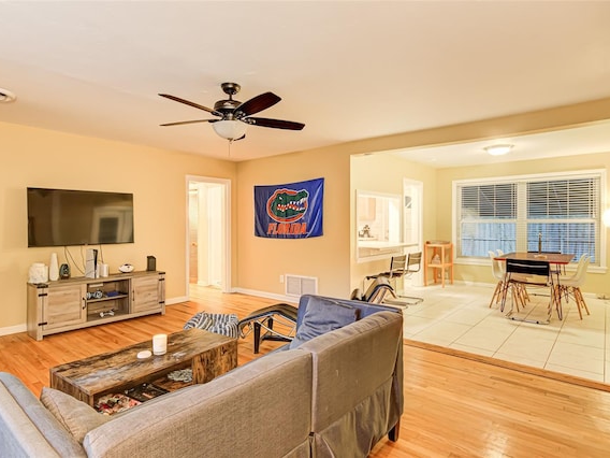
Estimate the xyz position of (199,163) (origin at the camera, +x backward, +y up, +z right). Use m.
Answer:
(-6.14, 1.12, -1.83)

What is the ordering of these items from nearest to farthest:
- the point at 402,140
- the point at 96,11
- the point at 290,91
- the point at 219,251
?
the point at 96,11
the point at 290,91
the point at 402,140
the point at 219,251

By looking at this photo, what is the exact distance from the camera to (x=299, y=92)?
10.5 ft

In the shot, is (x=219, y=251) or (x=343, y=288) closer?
(x=343, y=288)

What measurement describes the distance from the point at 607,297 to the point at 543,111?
447 centimetres

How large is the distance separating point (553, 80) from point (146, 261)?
212 inches

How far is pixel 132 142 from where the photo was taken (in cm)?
511

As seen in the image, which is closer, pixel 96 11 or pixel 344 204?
pixel 96 11

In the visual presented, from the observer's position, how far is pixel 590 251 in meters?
6.52

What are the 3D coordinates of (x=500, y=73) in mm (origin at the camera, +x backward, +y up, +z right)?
(-2820, 1224, 1545)

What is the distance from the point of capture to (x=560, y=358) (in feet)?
11.5

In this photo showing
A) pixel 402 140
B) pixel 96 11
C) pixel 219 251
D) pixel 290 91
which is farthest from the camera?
pixel 219 251

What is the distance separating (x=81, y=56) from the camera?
8.22 ft

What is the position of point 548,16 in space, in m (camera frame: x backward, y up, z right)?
(-2.07, 1.22, 1.40)

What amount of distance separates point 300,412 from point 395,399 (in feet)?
3.13

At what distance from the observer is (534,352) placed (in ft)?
12.1

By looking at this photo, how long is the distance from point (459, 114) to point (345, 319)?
271cm

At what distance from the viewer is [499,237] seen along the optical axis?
749 cm

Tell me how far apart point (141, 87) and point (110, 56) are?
1.81ft

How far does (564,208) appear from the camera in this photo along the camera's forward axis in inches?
265

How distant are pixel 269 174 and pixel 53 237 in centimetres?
328

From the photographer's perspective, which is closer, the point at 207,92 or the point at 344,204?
the point at 207,92

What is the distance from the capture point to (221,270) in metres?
7.17
